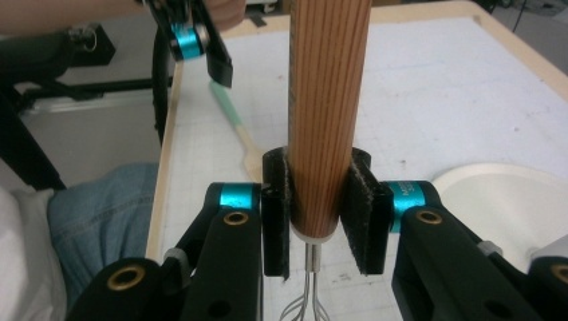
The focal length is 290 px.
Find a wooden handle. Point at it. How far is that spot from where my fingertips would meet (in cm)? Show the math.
Where the fingertips would meet: pixel (307, 176), depth ~ 11.2 cm
Wooden handle: pixel (330, 22), depth ~ 6.7 cm
Ahead = object depth - fingertip depth = 6.7 - 11.2 = -4.5 cm
Right of the fingertips ~ 0.2 cm
Down from the fingertips ~ -3.8 cm
Straight-line distance = sqrt(ahead**2 + right**2 + down**2) = sqrt((-4.5)**2 + 0.2**2 + (-3.8)**2) = 5.9 cm
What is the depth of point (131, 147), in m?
1.175
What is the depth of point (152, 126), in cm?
124.9
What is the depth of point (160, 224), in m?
0.281
